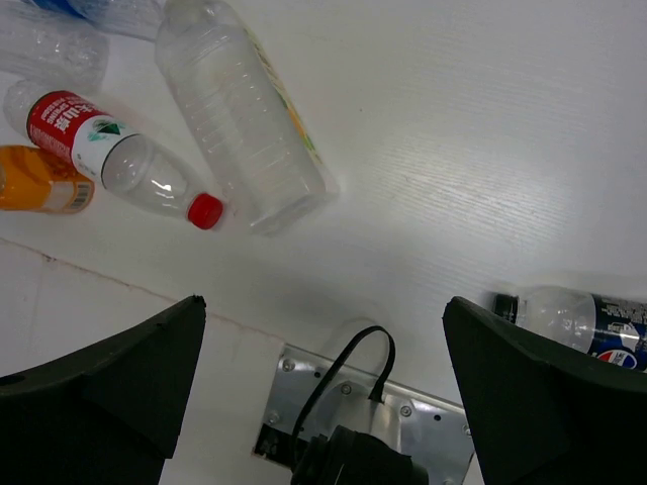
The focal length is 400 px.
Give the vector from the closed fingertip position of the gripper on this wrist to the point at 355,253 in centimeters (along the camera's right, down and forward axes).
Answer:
(2.6, -1.6, 23.0)

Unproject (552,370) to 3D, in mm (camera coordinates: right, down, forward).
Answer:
(45, 25, 79)

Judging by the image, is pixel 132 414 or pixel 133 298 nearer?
pixel 132 414

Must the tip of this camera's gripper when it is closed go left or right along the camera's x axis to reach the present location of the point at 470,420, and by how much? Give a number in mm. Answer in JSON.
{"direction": "right", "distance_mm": 47}

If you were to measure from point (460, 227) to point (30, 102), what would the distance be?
1.358 feet

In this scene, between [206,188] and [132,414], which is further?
[206,188]

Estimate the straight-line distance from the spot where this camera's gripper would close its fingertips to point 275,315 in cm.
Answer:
26.0

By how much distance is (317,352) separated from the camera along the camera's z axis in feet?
1.294

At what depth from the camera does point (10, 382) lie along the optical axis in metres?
0.074

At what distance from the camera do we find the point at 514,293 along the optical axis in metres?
0.356

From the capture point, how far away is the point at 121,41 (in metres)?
0.400

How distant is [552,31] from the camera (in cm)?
33.1

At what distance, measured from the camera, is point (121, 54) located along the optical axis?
401 millimetres

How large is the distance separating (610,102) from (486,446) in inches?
13.36

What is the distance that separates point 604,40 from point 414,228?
0.218 meters

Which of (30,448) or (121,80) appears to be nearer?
(30,448)

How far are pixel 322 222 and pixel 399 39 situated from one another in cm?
17.9

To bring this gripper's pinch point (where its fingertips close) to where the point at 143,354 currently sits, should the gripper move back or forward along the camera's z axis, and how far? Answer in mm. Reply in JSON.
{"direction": "back", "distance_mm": 49}

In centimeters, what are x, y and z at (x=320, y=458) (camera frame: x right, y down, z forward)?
(-0.6, 13.6, 25.6)

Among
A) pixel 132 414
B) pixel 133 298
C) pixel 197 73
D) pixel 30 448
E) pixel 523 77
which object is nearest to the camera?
pixel 30 448

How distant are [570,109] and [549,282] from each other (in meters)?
0.150

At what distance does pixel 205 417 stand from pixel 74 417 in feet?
1.271

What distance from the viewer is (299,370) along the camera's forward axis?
38.7cm

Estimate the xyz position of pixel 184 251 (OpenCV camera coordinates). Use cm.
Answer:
(-15.1, 0.4, 40.9)

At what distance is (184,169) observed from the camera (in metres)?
0.400

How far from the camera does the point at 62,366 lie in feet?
0.278

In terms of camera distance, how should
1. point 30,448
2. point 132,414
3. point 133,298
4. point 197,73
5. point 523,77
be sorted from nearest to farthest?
1. point 30,448
2. point 132,414
3. point 523,77
4. point 197,73
5. point 133,298
